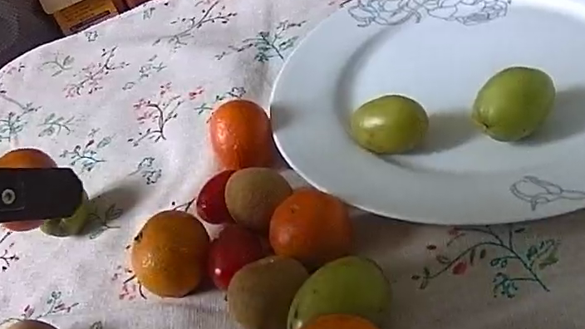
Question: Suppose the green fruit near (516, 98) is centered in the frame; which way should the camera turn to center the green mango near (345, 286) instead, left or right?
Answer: left

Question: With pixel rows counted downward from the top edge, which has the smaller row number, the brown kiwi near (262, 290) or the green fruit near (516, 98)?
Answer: the green fruit

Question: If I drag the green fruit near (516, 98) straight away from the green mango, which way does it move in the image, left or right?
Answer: right

